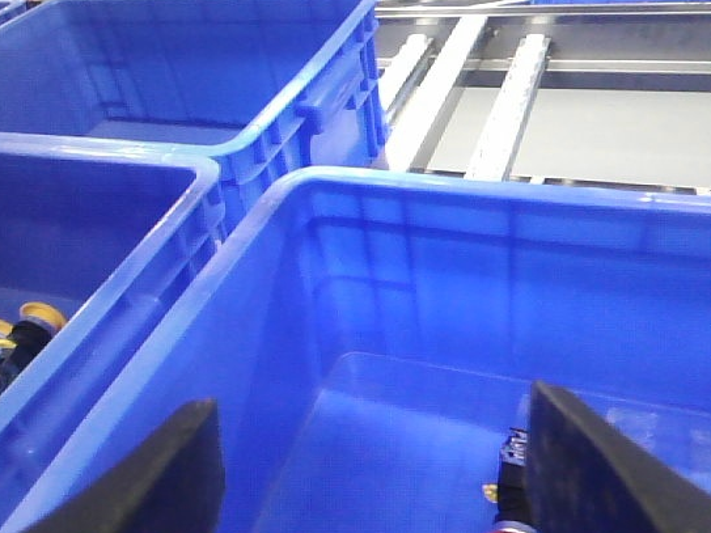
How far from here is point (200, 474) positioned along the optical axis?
0.10 metres

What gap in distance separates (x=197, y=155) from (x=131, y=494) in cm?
35.1

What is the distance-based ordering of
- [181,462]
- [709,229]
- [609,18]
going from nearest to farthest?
1. [181,462]
2. [709,229]
3. [609,18]

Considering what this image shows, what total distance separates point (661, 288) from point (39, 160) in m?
0.40

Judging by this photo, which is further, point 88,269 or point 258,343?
point 88,269

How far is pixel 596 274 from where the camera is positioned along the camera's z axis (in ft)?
1.14

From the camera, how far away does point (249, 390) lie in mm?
357

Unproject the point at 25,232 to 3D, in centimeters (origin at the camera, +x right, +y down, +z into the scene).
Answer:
(-25.8, -2.7, 51.3)

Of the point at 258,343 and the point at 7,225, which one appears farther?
the point at 7,225

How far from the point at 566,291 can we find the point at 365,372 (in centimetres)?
15.6

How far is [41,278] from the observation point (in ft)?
1.80

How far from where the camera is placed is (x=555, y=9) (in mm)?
867

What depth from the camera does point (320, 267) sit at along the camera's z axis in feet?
1.35

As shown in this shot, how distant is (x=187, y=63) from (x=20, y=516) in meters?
0.60

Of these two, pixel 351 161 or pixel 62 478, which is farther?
pixel 351 161

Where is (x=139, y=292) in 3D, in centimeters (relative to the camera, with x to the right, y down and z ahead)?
(-11.2, 1.4, 33.5)

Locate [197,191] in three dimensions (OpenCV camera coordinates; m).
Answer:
(-0.093, -0.044, 0.381)

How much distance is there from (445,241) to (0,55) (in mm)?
556

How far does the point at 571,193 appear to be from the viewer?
0.33m

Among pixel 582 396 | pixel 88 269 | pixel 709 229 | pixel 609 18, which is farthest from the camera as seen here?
pixel 609 18

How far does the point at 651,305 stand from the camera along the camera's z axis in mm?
348

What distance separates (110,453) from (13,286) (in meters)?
0.38

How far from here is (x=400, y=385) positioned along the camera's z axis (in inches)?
17.30
